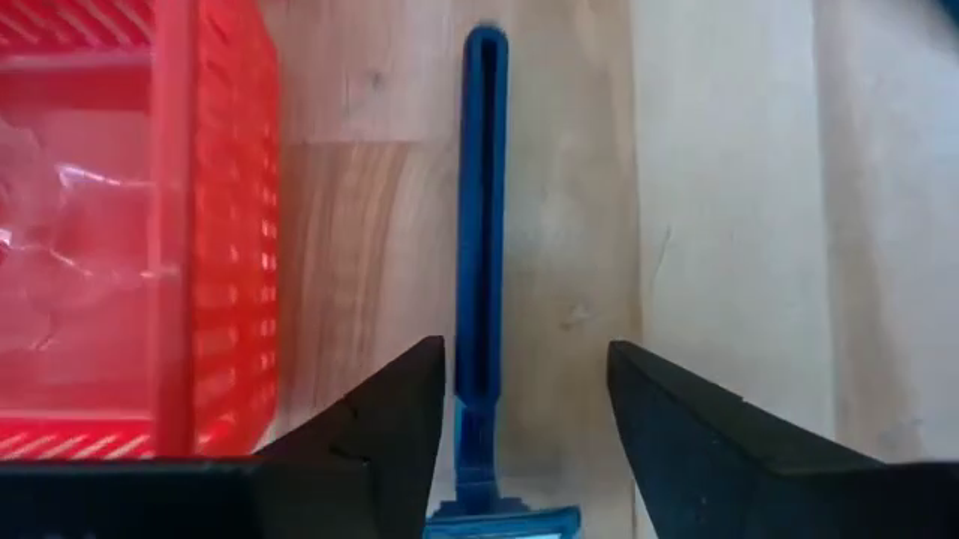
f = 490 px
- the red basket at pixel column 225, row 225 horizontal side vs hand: left
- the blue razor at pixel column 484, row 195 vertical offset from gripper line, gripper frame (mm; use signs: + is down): -35
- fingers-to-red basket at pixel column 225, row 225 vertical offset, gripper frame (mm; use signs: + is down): -38
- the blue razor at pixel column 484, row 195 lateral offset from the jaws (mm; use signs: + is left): 10
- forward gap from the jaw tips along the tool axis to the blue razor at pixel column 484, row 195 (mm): 12
